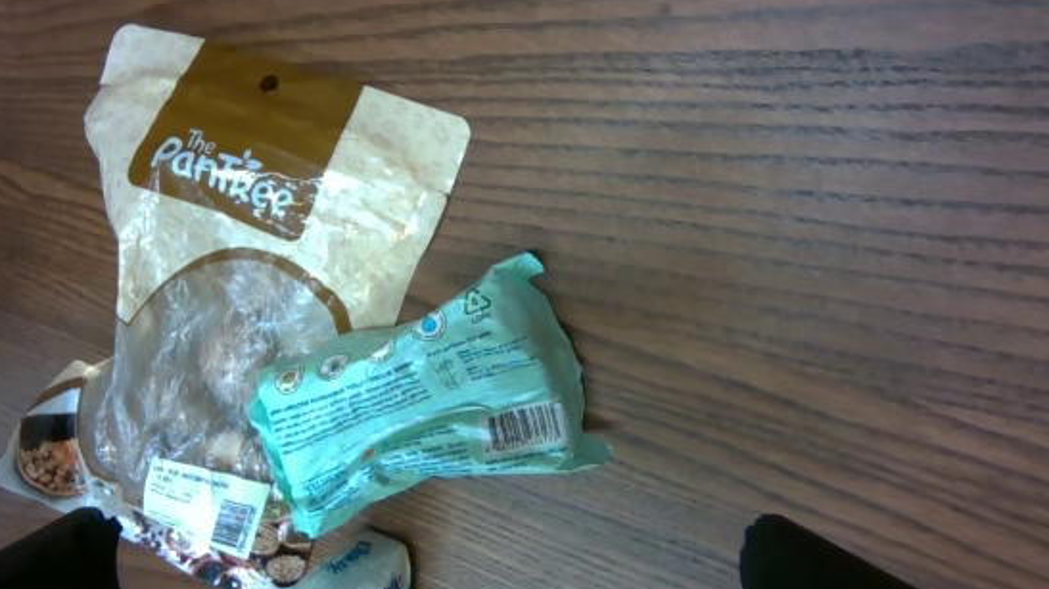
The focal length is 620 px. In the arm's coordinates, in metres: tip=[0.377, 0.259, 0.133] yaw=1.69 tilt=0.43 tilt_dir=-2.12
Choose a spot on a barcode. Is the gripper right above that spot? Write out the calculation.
Barcode: pixel (530, 426)
Spot straight below the gripper: (575, 355)
Offset right in the image ≈ -0.012 m
Offset up in the image ≈ -0.023 m
Image right, in the arm's axes = (cos(yaw), sin(yaw)) = (cos(1.69), sin(1.69)) = (-0.119, 0.993)
Image up, in the arm's axes = (-sin(yaw), cos(yaw)) = (-0.993, -0.119)
Move = offset right × image right + offset up × image up = -0.012 × (-0.119, 0.993) + (-0.023) × (-0.993, -0.119) = (0.024, -0.009) m
Goal = tip + move = (0.377, 0.259) + (0.024, -0.009) = (0.401, 0.250) m
Distance to move = √(0.024² + (-0.009)²) = 0.026 m
Lined up (within 0.02 m)? 0.026 ≥ 0.02, so no
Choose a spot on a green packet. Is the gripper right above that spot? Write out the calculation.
Green packet: pixel (440, 396)
Spot straight below the gripper: (575, 355)
Offset right in the image ≈ -0.044 m
Offset up in the image ≈ -0.014 m
Image right, in the arm's axes = (cos(yaw), sin(yaw)) = (cos(1.69), sin(1.69)) = (-0.119, 0.993)
Image up, in the arm's axes = (-sin(yaw), cos(yaw)) = (-0.993, -0.119)
Move = offset right × image right + offset up × image up = -0.044 × (-0.119, 0.993) + (-0.014) × (-0.993, -0.119) = (0.019, -0.042) m
Goal = tip + move = (0.377, 0.259) + (0.019, -0.042) = (0.396, 0.217) m
Distance to move = √(0.019² + (-0.042)²) = 0.046 m
Lined up (within 0.02 m)? 0.046 ≥ 0.02, so no
